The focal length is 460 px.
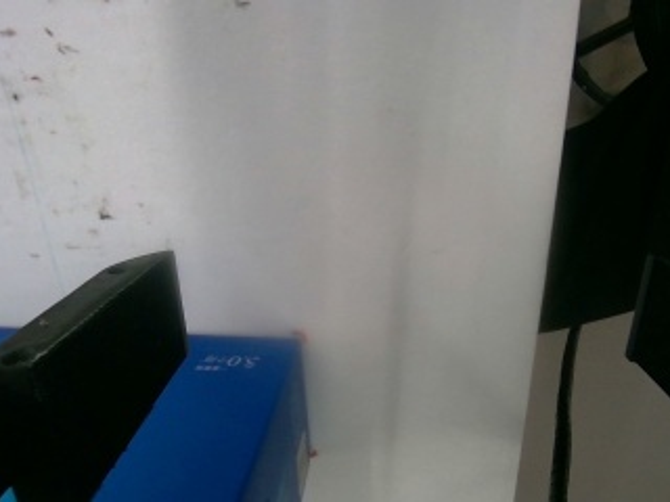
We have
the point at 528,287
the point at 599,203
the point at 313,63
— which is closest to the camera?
the point at 313,63

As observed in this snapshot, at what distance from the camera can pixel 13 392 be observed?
0.061 m

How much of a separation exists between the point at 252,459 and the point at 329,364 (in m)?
0.102

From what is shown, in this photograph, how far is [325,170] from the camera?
9.78 inches

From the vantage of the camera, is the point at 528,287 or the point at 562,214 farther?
the point at 562,214

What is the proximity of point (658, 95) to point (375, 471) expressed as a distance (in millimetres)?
417

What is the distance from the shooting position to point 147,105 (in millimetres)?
248

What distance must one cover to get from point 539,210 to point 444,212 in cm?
5.1

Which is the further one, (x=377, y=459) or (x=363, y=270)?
(x=377, y=459)

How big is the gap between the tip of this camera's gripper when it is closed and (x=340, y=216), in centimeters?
14.7

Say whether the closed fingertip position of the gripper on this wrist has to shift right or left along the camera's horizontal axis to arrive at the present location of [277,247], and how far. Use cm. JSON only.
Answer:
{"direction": "left", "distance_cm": 4.9}

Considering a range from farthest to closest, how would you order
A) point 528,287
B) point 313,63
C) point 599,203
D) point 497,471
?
point 599,203
point 497,471
point 528,287
point 313,63

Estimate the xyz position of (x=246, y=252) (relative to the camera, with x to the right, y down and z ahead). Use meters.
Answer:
(-0.052, 0.001, 0.271)

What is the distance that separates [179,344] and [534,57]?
21.1cm

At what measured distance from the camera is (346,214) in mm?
255

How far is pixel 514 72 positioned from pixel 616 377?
39.57 inches

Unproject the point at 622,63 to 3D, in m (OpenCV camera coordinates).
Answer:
(0.485, -0.316, 0.734)

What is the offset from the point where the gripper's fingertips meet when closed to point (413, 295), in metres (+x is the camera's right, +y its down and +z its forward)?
(0.031, 0.019, 0.155)

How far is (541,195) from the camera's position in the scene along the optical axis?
0.784ft

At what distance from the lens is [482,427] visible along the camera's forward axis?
29.5cm

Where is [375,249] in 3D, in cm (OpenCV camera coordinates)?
(2.4, -0.1, 26.1)

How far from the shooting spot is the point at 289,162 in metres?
0.249

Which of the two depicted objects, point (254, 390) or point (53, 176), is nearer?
point (254, 390)

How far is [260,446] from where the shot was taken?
20.4 centimetres

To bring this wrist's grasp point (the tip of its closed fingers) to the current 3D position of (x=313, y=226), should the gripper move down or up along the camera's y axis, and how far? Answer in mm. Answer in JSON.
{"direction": "up", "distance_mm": 21}

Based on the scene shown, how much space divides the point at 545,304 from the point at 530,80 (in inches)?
12.49

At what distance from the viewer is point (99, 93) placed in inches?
9.80
